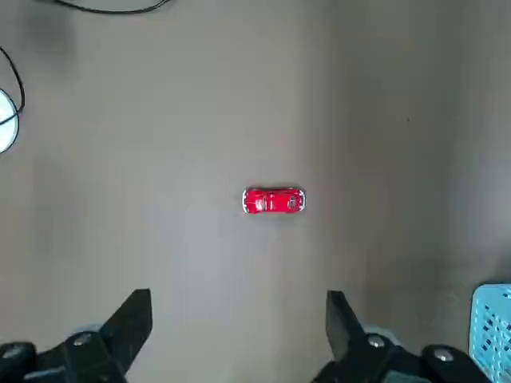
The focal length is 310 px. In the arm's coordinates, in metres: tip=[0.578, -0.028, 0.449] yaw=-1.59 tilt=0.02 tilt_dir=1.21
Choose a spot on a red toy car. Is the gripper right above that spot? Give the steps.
Red toy car: at (259, 199)
Spot straight below the gripper: (260, 195)
Offset right in the image ~ -0.001 m
Offset up in the image ~ -0.008 m
Image right, in the arm's axes = (cos(yaw), sin(yaw)) = (cos(-1.59), sin(-1.59)) = (-0.019, -1.000)
Image up, in the arm's axes = (-sin(yaw), cos(yaw)) = (1.000, -0.019)
Move = offset right * image right + offset up * image up = -0.001 * (-0.019, -1.000) + (-0.008) * (1.000, -0.019) = (-0.008, 0.001) m
New position = tip + move = (0.578, -0.028) + (-0.008, 0.001) = (0.570, -0.027) m
Distance to move = sqrt((-0.008)**2 + 0.001**2) = 0.008 m
Lined up (within 0.02 m)? 0.008 < 0.02, so yes
